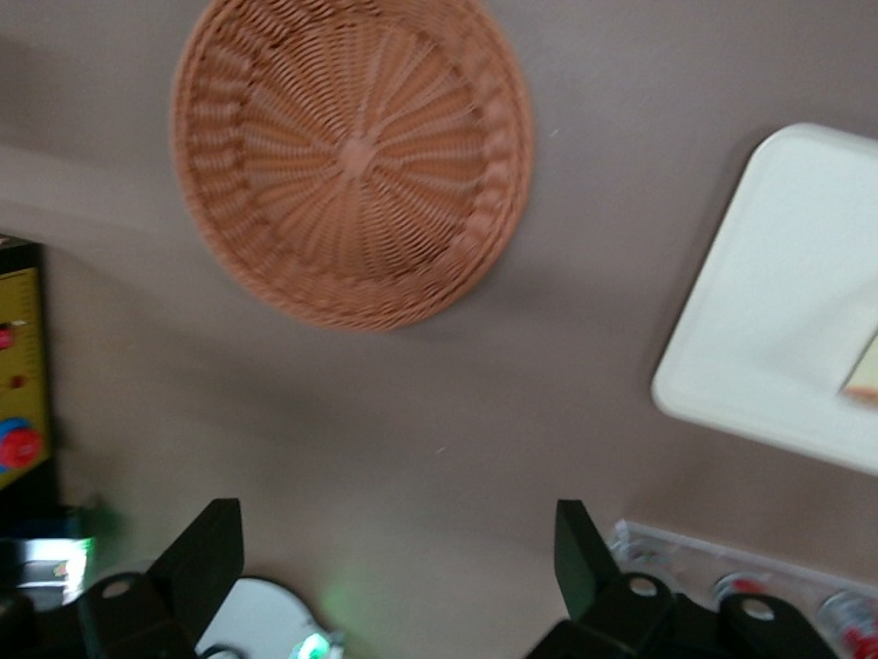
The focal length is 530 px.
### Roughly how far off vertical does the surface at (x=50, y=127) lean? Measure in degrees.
approximately 90 deg

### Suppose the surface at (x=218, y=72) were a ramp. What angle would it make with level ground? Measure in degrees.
approximately 57 deg

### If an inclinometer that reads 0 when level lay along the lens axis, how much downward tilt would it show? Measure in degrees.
approximately 70 deg

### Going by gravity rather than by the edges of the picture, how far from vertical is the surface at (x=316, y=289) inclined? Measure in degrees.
approximately 33 deg

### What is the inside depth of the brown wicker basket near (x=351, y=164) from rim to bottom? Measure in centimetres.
approximately 5 cm

